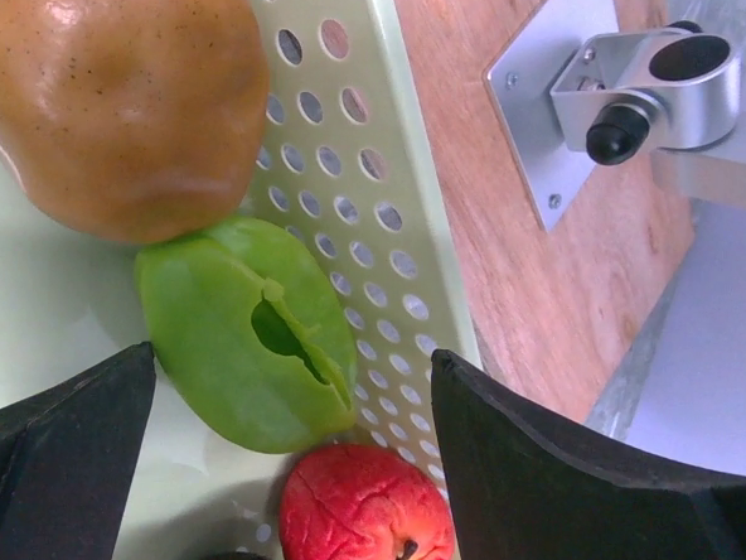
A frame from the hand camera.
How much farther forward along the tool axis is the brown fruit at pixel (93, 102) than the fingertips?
The brown fruit at pixel (93, 102) is 0.014 meters ahead.
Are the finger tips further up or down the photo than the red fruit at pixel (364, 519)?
The finger tips are further up in the photo.
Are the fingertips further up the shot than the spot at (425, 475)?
Yes.
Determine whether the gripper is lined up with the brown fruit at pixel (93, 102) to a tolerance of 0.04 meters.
no
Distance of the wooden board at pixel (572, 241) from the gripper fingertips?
My estimate: 0.233 meters.
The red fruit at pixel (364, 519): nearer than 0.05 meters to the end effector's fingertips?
no
